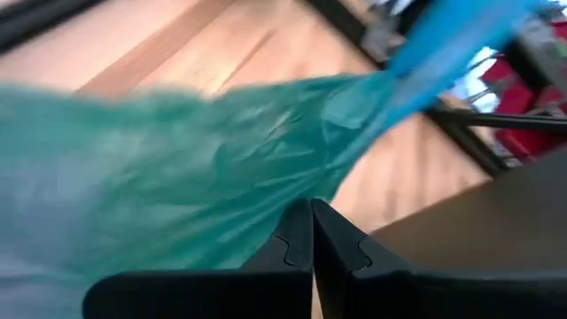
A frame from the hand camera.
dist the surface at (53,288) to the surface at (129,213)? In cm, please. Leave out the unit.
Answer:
6.5
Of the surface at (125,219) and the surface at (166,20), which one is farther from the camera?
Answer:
surface at (166,20)
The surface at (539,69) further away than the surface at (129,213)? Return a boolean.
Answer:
True
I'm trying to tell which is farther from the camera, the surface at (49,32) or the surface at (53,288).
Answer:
surface at (49,32)
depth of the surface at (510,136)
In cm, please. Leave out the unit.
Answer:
177.0
